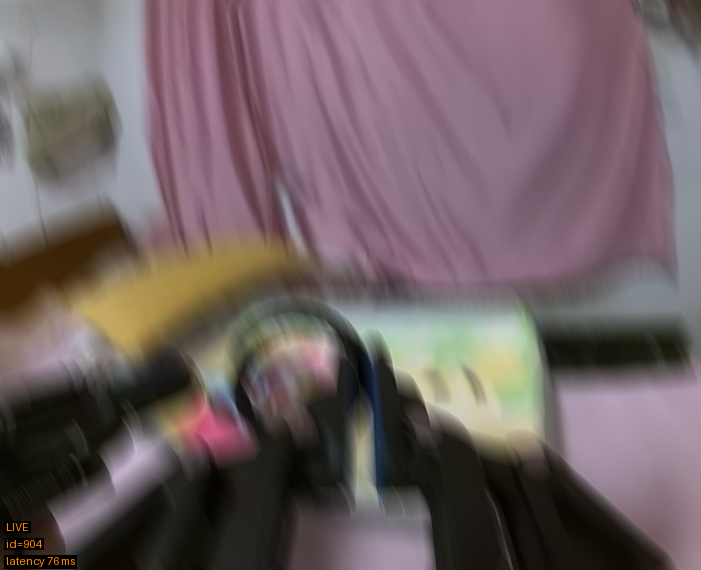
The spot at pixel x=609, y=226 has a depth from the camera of 979 mm.
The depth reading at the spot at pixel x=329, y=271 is 1106 mm.
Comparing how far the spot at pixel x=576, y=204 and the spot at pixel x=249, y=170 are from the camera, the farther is the spot at pixel x=249, y=170.
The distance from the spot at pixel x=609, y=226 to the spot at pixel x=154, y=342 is 1370 mm.
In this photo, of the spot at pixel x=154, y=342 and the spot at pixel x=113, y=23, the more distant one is the spot at pixel x=113, y=23.
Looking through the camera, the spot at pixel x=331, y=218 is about 1498 mm away.
